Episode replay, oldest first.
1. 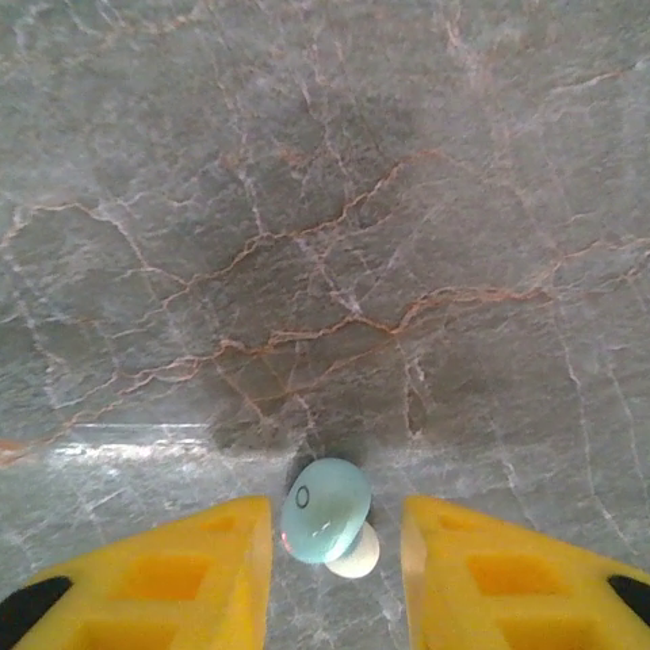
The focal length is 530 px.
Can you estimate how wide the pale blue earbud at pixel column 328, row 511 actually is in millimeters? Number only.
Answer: 17
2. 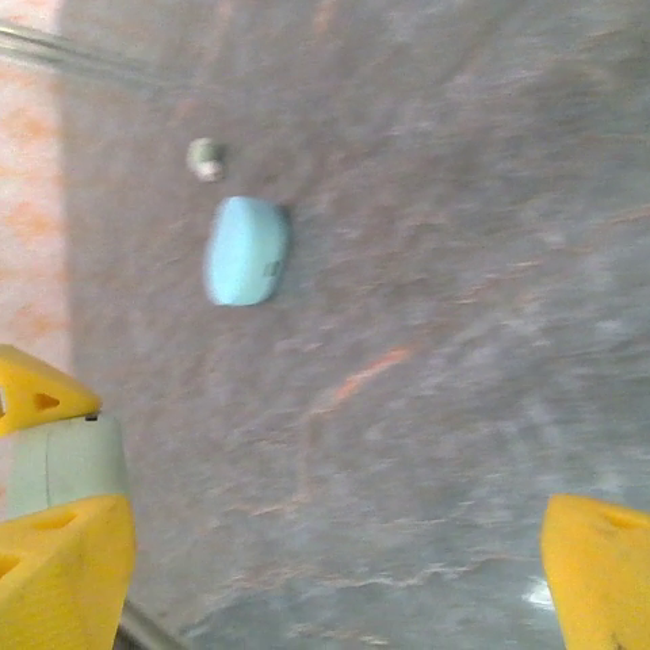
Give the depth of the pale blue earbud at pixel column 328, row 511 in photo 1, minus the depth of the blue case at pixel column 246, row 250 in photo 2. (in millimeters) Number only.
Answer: -165
